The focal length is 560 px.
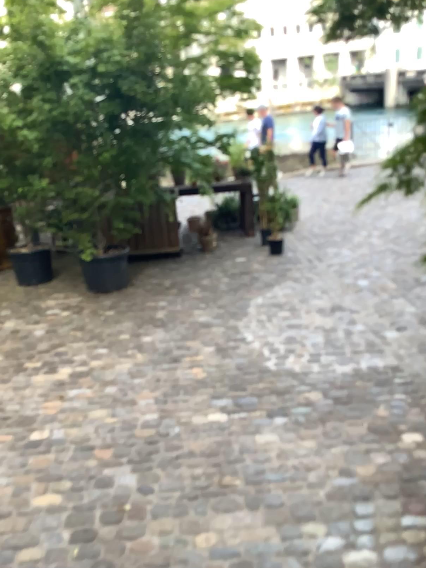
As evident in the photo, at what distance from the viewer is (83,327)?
4.49 meters

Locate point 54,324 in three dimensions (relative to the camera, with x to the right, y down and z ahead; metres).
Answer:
(-1.30, 0.34, 4.59)

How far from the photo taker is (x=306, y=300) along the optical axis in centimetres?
474

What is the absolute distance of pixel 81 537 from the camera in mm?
2159

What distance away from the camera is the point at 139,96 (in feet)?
16.1

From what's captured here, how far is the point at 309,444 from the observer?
2.69 meters

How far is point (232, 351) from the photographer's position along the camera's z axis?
3844mm

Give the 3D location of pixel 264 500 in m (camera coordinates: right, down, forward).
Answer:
(0.21, 0.89, 2.31)

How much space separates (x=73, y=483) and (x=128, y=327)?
2.03 meters

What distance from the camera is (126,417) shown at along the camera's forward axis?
3.03 meters

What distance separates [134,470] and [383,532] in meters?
1.10

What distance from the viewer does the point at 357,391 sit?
10.4 ft

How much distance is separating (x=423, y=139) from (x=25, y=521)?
2066 millimetres

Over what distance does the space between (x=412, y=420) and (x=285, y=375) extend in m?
0.83

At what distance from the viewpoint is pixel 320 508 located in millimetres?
2250

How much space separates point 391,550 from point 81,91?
4.02 meters

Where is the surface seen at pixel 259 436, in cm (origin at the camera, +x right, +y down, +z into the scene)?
(23, 76, 278)

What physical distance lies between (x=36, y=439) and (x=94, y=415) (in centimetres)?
34
